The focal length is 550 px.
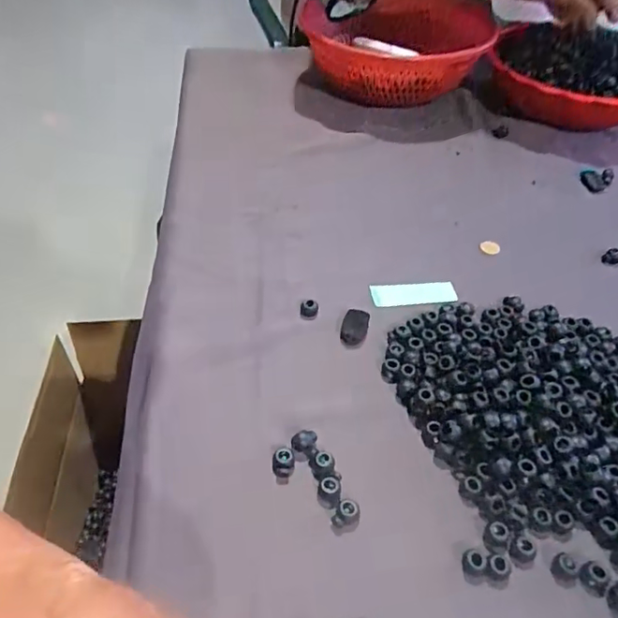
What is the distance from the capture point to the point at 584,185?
642 mm

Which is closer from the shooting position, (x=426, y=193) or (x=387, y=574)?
(x=387, y=574)

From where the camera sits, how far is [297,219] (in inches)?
23.03

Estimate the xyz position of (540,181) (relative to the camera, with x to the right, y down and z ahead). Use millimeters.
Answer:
(272, -150, 645)

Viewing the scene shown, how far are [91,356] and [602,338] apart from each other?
2.069ft

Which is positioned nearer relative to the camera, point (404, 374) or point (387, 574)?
point (387, 574)

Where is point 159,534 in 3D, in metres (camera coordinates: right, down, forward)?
(-0.095, 0.144, 0.351)

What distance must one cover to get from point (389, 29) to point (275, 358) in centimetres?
55.7

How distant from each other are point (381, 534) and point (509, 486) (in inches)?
3.74

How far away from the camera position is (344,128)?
719 mm

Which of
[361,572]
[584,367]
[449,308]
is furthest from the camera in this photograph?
[449,308]

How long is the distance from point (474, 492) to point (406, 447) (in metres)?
0.056

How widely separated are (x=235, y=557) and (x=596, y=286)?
422mm

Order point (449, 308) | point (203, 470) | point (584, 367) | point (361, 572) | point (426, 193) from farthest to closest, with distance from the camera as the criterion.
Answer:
point (426, 193) → point (449, 308) → point (584, 367) → point (203, 470) → point (361, 572)

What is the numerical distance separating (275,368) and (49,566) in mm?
245

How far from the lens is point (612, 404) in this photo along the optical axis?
41.3 centimetres

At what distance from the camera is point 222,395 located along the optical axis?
1.386ft

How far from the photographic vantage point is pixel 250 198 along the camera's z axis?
0.590m

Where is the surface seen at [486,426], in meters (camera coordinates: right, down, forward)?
(0.126, 0.083, 0.390)

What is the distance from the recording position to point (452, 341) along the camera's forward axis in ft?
1.500

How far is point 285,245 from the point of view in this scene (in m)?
0.550

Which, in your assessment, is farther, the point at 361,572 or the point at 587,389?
the point at 587,389

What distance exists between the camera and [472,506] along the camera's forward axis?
37.3cm
